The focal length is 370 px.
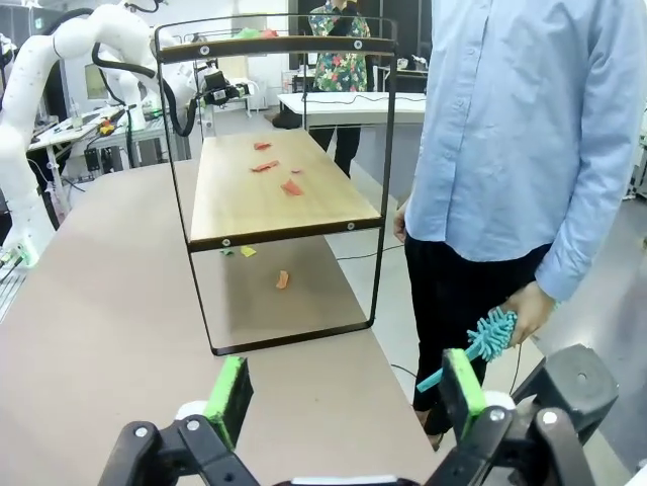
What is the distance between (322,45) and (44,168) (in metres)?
2.677

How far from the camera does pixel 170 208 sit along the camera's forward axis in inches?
30.36

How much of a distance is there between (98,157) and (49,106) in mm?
2098

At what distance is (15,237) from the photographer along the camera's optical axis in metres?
0.752

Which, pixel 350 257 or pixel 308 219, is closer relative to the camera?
pixel 308 219

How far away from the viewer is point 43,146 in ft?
6.104

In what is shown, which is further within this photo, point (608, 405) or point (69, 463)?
point (608, 405)

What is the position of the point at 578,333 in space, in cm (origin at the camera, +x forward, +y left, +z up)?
(162.4, -141.2, -45.8)

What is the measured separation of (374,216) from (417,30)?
3.639 metres

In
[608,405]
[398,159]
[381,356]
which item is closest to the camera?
[381,356]

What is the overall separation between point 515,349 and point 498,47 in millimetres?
1477

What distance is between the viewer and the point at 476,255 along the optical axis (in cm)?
60.2

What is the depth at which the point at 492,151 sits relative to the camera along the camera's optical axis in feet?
1.682

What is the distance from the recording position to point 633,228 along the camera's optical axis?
2.633 metres

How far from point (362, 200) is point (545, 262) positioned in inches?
13.58

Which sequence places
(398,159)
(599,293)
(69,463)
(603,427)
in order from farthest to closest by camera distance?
(398,159), (599,293), (603,427), (69,463)

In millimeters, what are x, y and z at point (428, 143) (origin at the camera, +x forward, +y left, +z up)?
(613, -188, 192)

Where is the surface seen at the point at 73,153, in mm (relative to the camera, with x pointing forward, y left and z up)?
(2098, 1778, 691)

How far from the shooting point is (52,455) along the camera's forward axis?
274 millimetres

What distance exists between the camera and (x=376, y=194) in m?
2.952

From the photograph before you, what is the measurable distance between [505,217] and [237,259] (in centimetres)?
45.3

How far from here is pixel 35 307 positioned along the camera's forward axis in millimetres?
475

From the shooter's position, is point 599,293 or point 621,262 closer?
point 599,293
